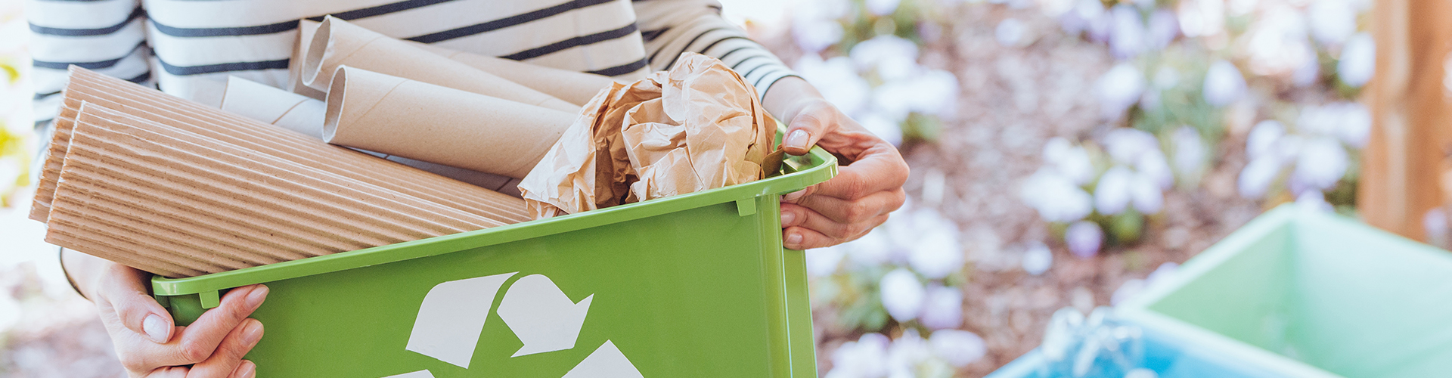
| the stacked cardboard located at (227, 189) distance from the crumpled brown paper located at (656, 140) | 263 millimetres. |
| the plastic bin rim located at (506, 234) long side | 410 millimetres. |
